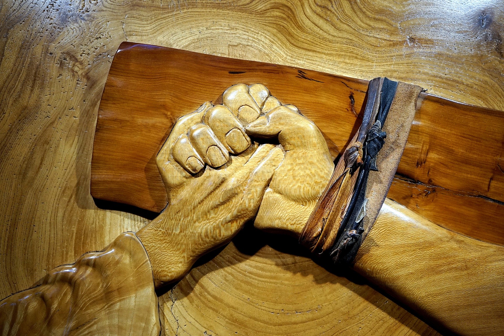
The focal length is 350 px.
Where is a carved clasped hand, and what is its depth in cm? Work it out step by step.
Location: (234, 176)
Edges: (148, 252), (304, 117)
Size in pixels = √((304 − 148)² + (252 − 117)²) = 206 px
Physical size ≈ 23.1 cm
Distance = focal length × physical size / size in pixels = 350 × 23.1 / 206 = 39.2 cm
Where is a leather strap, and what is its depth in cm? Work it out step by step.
Location: (357, 171)
Edges: (322, 253), (402, 83)
Size in pixels = √((402 − 322)² + (253 − 83)²) = 188 px
Physical size ≈ 20.0 cm
Distance = focal length × physical size / size in pixels = 350 × 20.0 / 188 = 37.2 cm
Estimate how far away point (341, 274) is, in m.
0.431
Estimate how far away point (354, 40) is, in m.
0.491
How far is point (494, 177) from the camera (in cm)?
40.2
